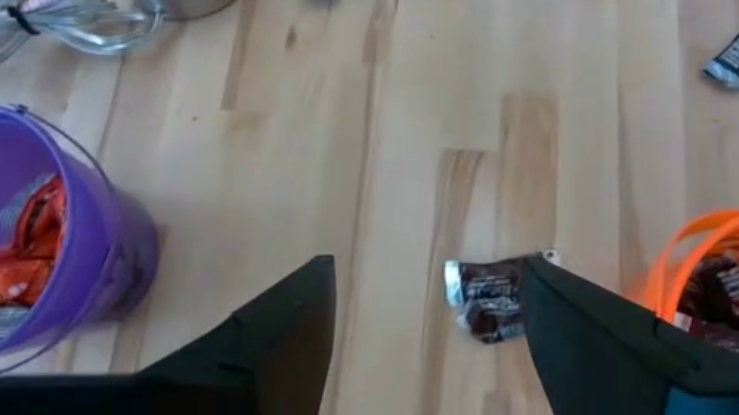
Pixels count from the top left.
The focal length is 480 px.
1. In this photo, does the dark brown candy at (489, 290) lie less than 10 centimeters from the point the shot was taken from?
nope
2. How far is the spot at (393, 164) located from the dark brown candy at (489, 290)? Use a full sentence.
A string stretched from the spot at (393, 164) to the dark brown candy at (489, 290) would measure 11.4 centimeters.
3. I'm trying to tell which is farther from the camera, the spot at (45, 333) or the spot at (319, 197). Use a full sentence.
Between the spot at (45, 333) and the spot at (319, 197), the greater distance from the camera belongs to the spot at (319, 197).
